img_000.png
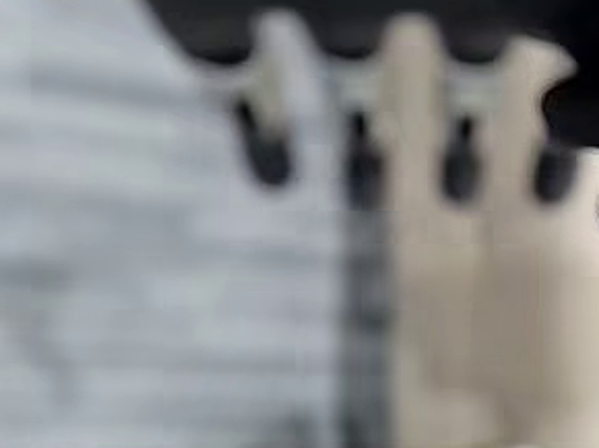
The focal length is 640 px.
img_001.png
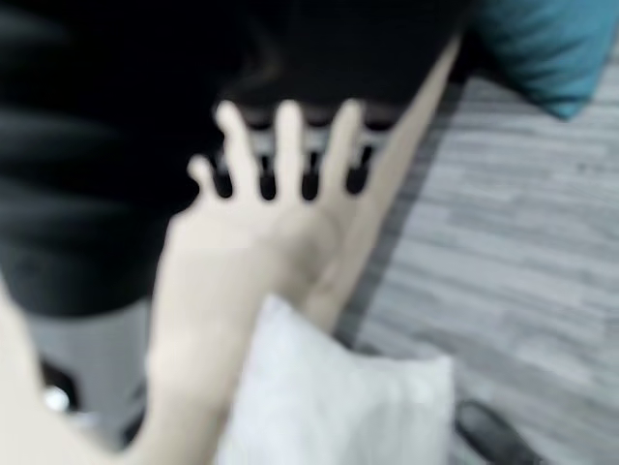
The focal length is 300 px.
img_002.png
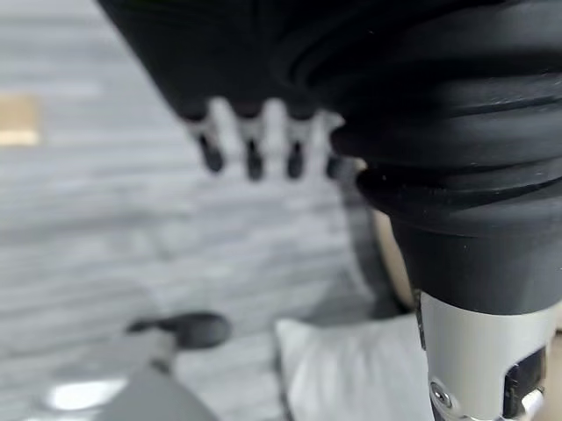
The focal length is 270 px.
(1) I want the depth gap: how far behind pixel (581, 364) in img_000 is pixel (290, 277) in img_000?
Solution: 0.320 m
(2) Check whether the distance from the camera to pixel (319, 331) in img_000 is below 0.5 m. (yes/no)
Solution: no
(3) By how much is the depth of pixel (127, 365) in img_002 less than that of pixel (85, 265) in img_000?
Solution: 0.387 m
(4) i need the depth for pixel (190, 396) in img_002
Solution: 0.281 m
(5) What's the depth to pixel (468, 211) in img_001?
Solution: 0.666 m
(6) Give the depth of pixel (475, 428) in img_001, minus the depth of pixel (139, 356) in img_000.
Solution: -0.133 m
